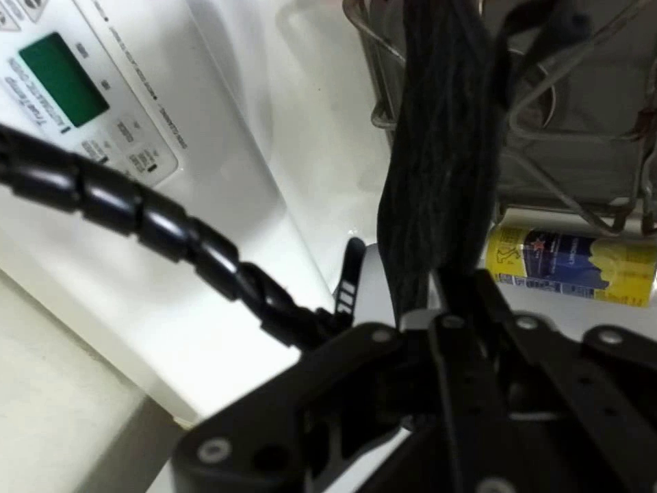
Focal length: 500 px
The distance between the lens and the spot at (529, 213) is 18.1 inches.
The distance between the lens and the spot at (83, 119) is 11.9 inches.
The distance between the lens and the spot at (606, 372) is 3.9 inches.
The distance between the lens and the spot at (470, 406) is 3.4 inches.
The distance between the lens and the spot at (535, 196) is 17.5 inches.
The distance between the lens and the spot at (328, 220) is 22.0 inches.
